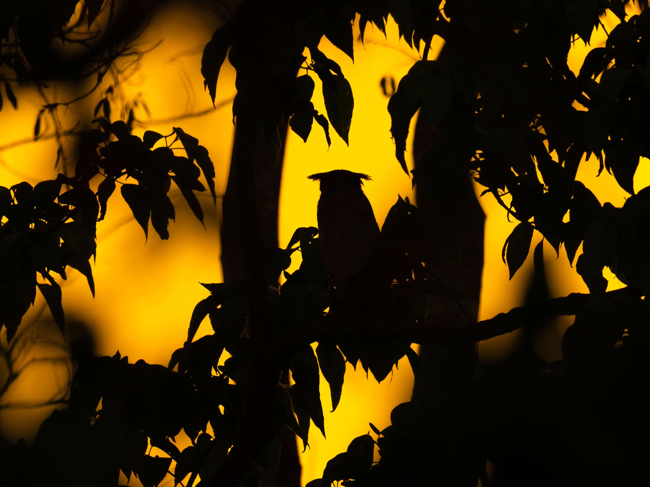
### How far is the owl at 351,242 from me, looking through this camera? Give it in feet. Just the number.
6.2

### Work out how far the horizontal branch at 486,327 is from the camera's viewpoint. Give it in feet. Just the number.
5.2

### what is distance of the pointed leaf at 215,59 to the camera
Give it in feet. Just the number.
5.8

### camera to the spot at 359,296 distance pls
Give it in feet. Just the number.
6.4

